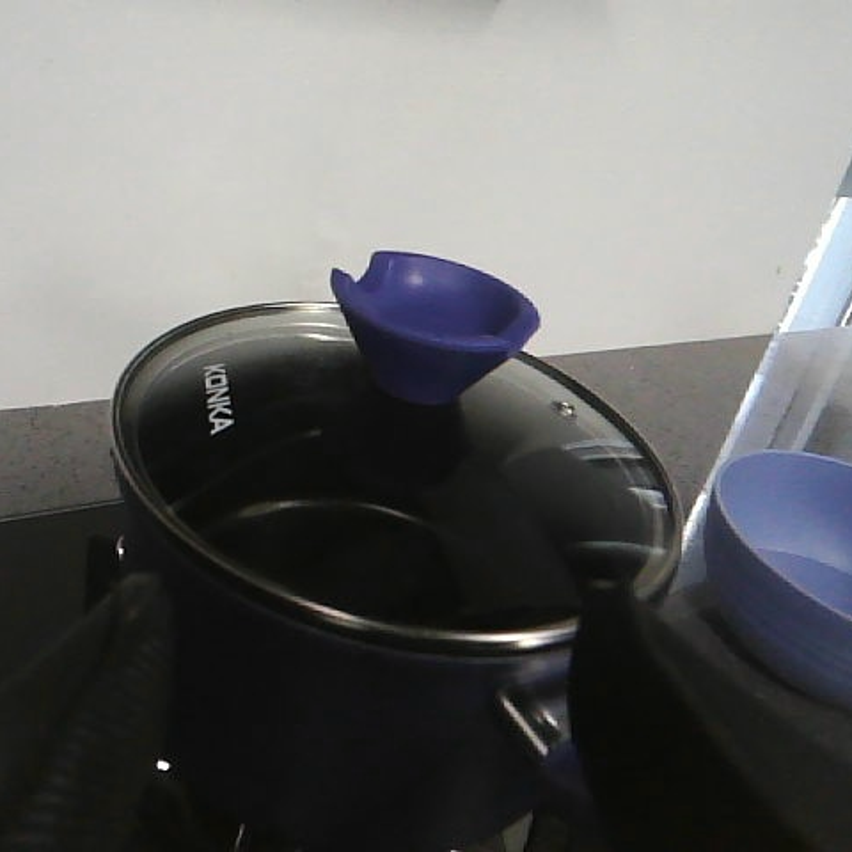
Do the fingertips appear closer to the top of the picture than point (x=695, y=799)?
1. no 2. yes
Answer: 2
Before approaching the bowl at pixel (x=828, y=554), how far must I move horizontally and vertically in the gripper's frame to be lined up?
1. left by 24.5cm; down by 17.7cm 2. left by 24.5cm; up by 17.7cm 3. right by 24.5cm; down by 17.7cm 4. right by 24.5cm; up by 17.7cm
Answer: 3
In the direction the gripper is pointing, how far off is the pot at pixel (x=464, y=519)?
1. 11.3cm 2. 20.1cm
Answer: 1
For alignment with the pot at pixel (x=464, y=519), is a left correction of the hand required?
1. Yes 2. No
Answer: 2
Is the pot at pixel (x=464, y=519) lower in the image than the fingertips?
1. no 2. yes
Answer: 1
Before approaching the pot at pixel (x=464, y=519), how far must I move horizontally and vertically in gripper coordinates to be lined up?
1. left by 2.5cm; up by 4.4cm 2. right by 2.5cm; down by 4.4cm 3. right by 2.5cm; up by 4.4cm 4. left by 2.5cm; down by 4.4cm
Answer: 2
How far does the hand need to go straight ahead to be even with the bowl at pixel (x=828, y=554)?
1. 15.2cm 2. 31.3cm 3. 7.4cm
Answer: 2
